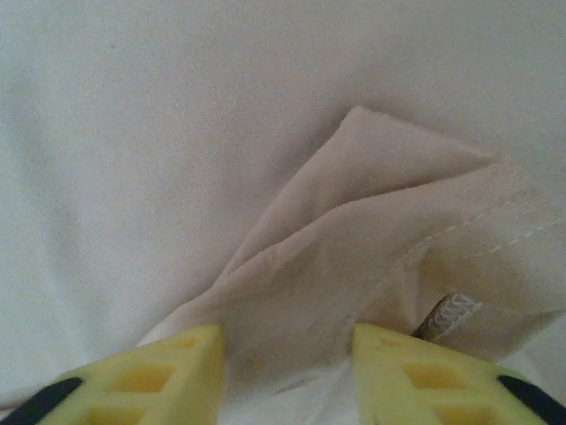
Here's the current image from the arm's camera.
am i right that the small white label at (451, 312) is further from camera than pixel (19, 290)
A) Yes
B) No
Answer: B)
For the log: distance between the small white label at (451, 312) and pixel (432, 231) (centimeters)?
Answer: 2.3 cm
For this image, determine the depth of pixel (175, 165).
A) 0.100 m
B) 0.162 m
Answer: A)
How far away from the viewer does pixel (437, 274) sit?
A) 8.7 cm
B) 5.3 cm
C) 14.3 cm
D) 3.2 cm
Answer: A)
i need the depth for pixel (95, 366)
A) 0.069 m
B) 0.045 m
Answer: A)
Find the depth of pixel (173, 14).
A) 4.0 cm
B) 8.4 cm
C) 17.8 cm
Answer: B)
